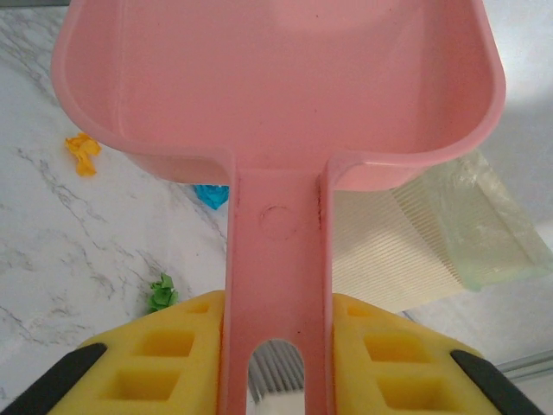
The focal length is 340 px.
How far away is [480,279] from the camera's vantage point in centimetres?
42.0

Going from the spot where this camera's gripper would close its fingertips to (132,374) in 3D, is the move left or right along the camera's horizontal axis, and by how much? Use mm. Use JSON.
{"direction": "left", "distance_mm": 27}

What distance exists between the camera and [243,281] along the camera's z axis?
8.3 cm

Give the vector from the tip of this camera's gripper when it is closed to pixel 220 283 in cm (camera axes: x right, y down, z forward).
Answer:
(-6.6, 6.3, 31.0)

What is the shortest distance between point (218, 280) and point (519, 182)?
0.537 metres

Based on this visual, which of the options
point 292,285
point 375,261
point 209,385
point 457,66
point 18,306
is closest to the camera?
point 209,385

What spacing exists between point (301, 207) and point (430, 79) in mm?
83

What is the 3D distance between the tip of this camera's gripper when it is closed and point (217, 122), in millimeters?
72

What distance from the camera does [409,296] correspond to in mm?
469

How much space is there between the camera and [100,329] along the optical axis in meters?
0.277

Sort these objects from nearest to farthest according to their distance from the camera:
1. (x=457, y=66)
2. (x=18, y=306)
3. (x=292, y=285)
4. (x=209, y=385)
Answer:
(x=209, y=385) → (x=292, y=285) → (x=457, y=66) → (x=18, y=306)

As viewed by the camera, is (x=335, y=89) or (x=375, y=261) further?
(x=375, y=261)

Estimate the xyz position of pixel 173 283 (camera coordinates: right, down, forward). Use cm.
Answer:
(-10.5, 7.9, 34.8)

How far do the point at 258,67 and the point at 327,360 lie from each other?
106 mm

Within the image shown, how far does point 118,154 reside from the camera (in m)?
0.392

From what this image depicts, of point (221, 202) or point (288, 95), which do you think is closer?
point (288, 95)

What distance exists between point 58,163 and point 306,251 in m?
0.331

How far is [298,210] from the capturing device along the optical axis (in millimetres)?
89

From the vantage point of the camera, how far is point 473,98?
0.109 meters

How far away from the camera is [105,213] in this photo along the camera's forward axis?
33.8 centimetres

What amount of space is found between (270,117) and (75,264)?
0.819 feet

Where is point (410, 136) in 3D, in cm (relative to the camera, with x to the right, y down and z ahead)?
(5.1, -2.6, 12.7)

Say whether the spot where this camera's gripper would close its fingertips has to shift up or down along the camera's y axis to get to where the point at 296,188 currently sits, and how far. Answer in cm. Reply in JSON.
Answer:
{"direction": "up", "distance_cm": 3.4}

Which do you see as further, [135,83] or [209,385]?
[135,83]

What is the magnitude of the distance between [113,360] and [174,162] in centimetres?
4.9

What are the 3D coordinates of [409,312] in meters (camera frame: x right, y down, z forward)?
(0.320, 0.253, 0.801)

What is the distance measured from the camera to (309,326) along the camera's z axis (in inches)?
3.21
